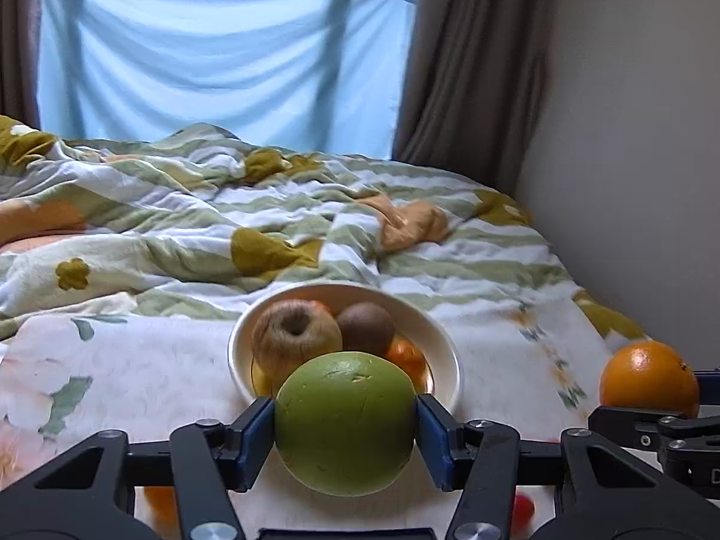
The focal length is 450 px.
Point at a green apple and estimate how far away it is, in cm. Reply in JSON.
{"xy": [346, 406], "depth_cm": 12.0}
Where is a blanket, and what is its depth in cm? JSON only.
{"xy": [23, 222], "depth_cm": 71.5}
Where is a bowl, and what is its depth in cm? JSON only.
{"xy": [336, 295], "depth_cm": 43.8}
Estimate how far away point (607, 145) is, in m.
0.973
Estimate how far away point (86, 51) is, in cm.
114.7
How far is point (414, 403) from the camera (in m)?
0.130
